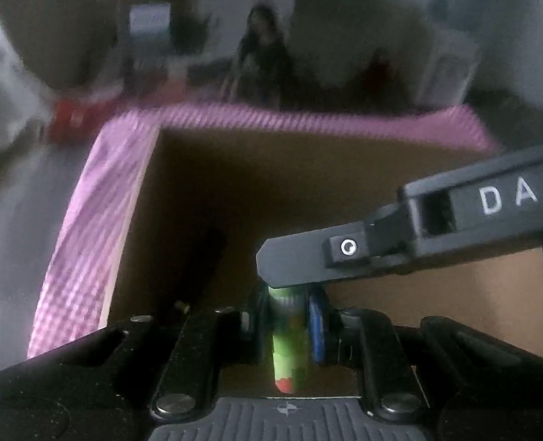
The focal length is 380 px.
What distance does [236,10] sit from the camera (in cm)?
78.7

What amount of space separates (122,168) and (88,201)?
58 millimetres

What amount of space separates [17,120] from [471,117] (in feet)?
3.977

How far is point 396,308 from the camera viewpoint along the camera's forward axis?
29.5 centimetres

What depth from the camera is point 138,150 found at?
15.83 inches

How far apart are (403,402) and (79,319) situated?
0.869 feet

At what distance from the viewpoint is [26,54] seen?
2.638 ft

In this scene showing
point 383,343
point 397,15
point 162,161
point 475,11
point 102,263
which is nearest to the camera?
point 383,343

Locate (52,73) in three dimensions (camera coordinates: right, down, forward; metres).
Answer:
(-0.657, -0.425, 0.933)

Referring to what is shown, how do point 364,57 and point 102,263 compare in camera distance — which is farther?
point 364,57

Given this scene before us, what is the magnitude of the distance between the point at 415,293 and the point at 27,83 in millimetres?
1093

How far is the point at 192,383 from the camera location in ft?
0.222

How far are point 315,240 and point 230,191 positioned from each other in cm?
21.4

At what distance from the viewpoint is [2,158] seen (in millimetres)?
998

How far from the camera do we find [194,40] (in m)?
0.825

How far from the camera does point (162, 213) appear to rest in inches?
10.28

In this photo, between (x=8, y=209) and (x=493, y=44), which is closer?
(x=8, y=209)

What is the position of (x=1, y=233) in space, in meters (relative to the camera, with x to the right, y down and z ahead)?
(-0.716, 0.042, 0.824)

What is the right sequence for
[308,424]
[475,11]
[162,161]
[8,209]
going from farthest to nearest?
[475,11], [8,209], [162,161], [308,424]

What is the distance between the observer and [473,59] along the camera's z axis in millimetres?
1325

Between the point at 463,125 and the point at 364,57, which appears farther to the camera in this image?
the point at 364,57

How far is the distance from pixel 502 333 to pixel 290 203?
222 mm

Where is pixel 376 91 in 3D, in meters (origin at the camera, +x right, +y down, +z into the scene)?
(0.435, -0.535, 1.475)
